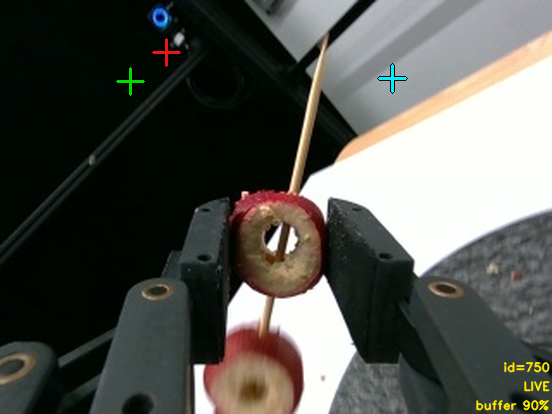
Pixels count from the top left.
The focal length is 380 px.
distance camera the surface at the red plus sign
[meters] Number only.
1.44
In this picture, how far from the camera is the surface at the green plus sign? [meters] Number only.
1.34
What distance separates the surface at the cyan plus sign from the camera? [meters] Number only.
1.59
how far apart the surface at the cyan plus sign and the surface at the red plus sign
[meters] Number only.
0.93
